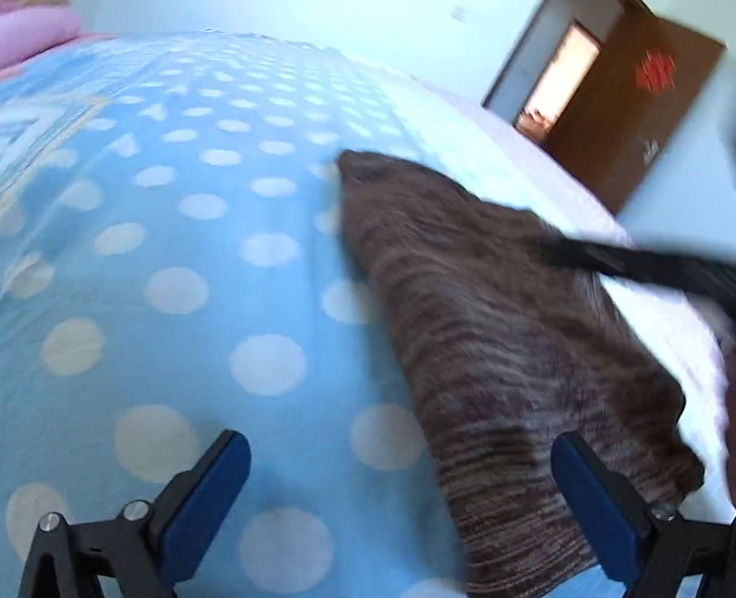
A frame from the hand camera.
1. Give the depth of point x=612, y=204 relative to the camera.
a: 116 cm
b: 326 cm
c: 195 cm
c: 195 cm
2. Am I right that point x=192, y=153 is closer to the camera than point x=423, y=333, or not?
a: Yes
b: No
b: No
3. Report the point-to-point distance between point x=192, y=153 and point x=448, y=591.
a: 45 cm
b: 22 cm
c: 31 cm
c: 31 cm
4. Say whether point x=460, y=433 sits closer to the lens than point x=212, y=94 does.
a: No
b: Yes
b: Yes
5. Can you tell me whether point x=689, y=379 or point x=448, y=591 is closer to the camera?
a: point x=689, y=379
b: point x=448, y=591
b: point x=448, y=591
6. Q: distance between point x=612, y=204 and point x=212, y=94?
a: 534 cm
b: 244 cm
b: 244 cm
